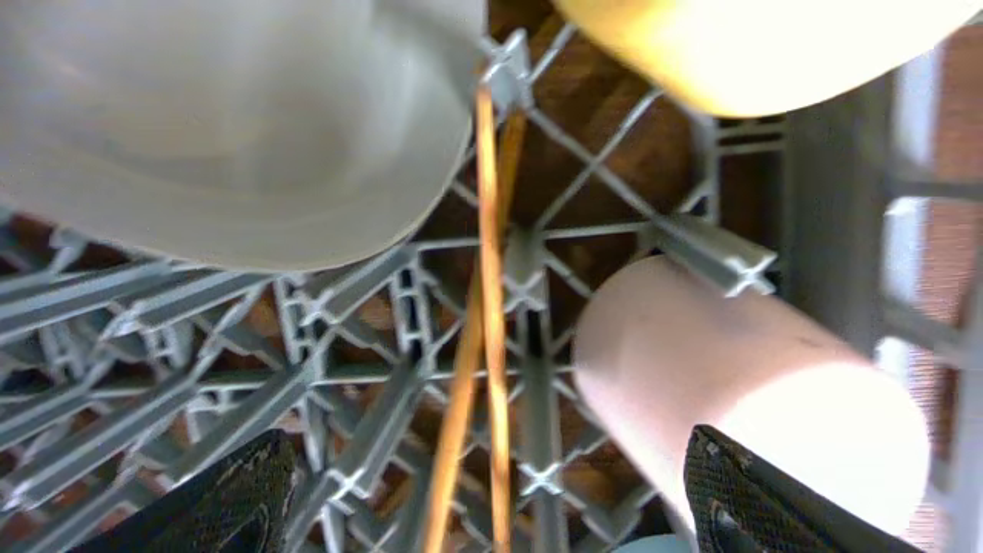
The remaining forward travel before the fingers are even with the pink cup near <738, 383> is 1.8 centimetres.
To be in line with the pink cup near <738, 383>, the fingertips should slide 5.5 centimetres right.
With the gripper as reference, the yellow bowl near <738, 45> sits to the right.
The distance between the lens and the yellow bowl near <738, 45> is 9.8 centimetres.
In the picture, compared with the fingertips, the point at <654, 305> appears higher.
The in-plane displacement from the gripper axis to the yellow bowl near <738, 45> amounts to 4.9 centimetres right and 7.0 centimetres up.
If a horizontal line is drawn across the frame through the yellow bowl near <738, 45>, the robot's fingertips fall below it.
